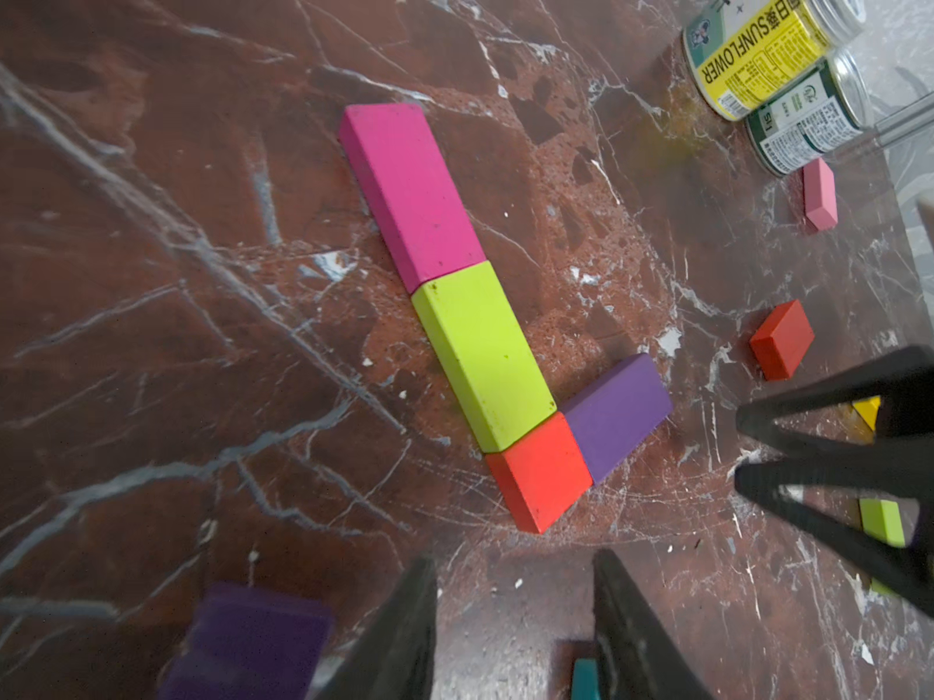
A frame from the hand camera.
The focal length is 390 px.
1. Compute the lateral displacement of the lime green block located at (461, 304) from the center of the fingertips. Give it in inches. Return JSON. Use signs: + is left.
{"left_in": 0.7}
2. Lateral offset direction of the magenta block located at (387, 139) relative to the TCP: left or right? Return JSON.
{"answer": "left"}
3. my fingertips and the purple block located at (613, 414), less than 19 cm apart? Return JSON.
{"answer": true}
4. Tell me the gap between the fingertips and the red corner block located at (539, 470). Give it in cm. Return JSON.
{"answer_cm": 4.6}
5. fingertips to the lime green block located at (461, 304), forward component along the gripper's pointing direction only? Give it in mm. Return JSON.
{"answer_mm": 66}
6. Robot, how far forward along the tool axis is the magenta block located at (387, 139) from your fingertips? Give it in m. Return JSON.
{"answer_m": 0.088}
